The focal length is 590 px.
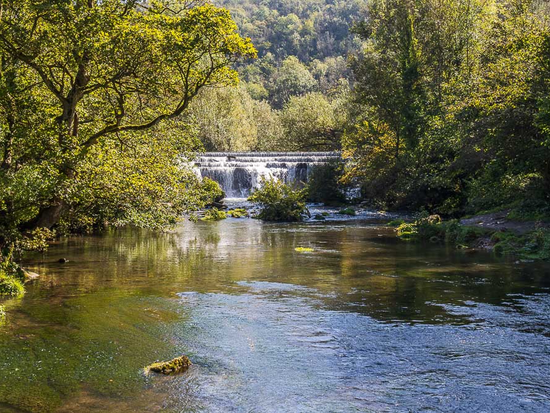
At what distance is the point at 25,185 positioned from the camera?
13.1 m

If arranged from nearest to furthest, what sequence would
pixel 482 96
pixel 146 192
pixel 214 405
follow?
1. pixel 214 405
2. pixel 146 192
3. pixel 482 96

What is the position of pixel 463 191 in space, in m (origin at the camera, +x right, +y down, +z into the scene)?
(10.44, -0.86, 32.48)

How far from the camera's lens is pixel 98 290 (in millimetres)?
14284

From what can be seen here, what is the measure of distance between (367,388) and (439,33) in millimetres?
35476

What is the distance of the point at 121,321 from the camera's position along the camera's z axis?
37.6ft

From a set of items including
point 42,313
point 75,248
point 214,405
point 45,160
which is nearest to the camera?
point 214,405

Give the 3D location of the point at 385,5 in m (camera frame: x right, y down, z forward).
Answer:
(7.69, -13.97, 40.69)

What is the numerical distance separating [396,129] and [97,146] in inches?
1080

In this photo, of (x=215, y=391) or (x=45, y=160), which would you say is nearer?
(x=215, y=391)

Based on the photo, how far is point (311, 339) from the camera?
1033cm

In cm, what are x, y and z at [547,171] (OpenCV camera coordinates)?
(1098, -140, 2359)

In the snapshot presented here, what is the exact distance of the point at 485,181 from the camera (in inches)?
1062

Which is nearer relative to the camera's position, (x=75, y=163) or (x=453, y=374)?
(x=453, y=374)

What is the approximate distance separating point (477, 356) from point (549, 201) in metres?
16.7

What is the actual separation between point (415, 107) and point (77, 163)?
27.3m

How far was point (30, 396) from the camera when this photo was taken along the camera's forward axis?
25.1 ft

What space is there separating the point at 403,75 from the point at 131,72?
88.6 ft

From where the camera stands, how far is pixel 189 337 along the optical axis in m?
10.4

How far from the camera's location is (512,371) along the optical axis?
8551 mm

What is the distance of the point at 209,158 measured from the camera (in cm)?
5089

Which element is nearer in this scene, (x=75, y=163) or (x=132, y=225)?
(x=75, y=163)

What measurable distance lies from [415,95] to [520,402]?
32.7m
